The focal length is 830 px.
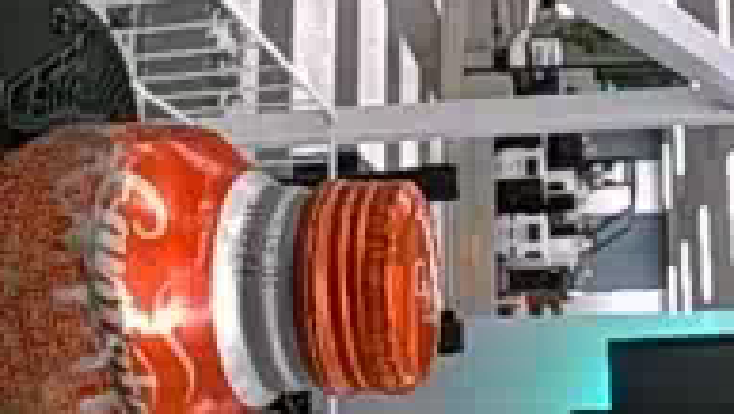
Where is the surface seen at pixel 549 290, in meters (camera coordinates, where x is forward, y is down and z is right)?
(8.329, 0.862, 1.887)

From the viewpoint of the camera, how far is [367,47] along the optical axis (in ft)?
15.10

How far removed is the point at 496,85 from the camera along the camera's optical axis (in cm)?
764.3

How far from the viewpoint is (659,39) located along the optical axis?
0.988 feet

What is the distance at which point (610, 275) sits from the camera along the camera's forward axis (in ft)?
26.90

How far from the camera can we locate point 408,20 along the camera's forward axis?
5737mm

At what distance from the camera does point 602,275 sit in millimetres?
8231

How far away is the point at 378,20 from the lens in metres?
4.91

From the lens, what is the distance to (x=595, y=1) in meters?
0.28

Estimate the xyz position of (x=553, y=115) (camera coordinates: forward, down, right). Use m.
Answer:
(0.399, -0.044, 0.091)

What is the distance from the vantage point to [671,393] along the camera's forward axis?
122.5 centimetres
